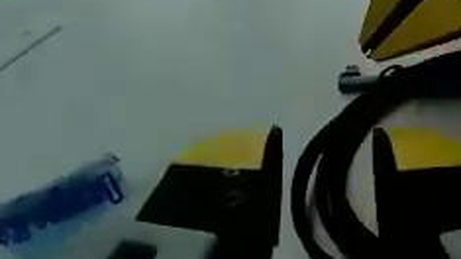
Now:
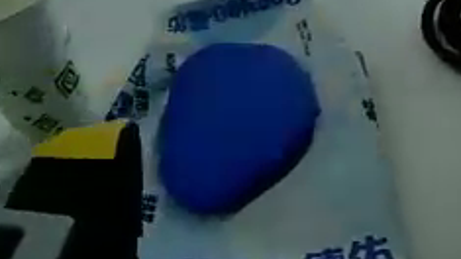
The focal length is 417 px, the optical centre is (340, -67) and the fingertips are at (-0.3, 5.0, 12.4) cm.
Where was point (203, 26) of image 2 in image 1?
[25, 235]
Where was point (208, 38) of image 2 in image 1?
[31, 255]
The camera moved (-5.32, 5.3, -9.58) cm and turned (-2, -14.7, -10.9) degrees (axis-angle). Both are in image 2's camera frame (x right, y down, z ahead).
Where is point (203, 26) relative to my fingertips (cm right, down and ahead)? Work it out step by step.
Same point in image 1: (25, 235)
Lens distortion: too large to triangulate
Depth by eye ~ 25.1 cm
Right of the camera ~ -8.8 cm
Down from the camera ~ 5.9 cm
From the fingertips = (right, down, depth) - fingertips = (-8.8, 5.9, 25.1) - (-0.3, 5.0, 12.4) = (-8.5, 0.9, 12.7) cm
Is that point where the fingertips would close? no
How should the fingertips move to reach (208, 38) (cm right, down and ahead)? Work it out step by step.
Same point in image 1: (31, 255)
Lens distortion: too large to triangulate
Depth by eye ~ 24.1 cm
Right of the camera ~ -8.1 cm
Down from the camera ~ 6.4 cm
From the fingertips = (right, down, depth) - fingertips = (-8.1, 6.4, 24.1) - (-0.3, 5.0, 12.4) = (-7.8, 1.4, 11.7) cm
Is that point where the fingertips would close? no
